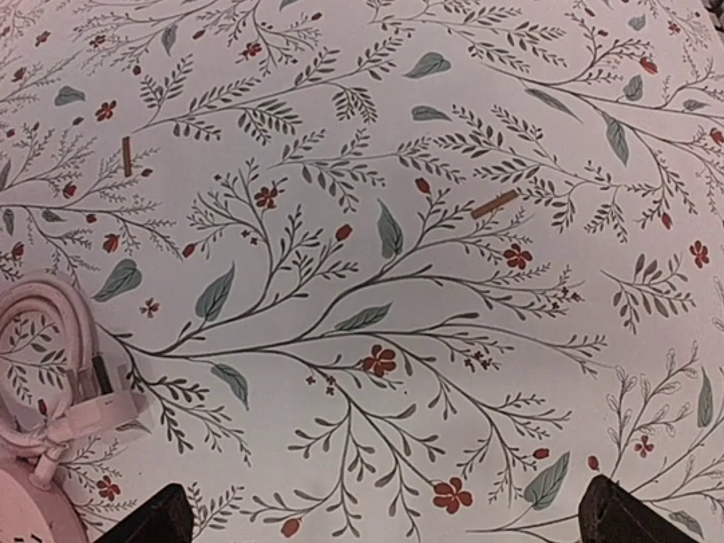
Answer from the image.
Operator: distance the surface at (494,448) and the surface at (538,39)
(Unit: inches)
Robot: 10.5 inches
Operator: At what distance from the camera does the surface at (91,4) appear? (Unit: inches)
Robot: 11.9 inches
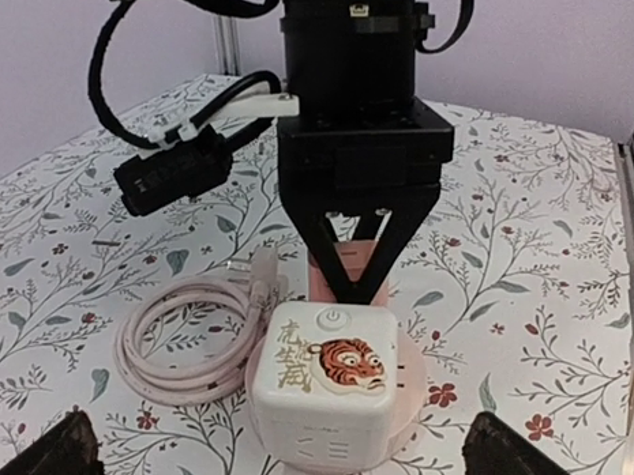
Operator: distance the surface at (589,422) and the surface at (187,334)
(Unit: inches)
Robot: 10.6 inches
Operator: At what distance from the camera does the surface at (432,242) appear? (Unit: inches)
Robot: 15.2 inches
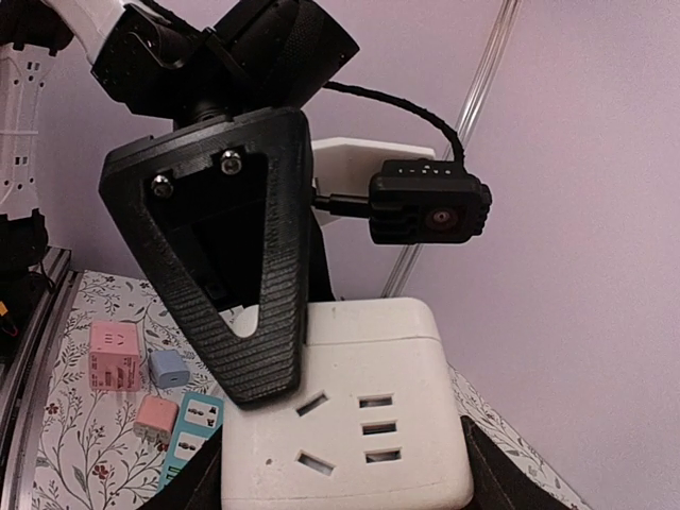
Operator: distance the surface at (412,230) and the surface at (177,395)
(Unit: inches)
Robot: 14.5 inches
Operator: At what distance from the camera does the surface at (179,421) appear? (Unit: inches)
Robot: 12.5 inches
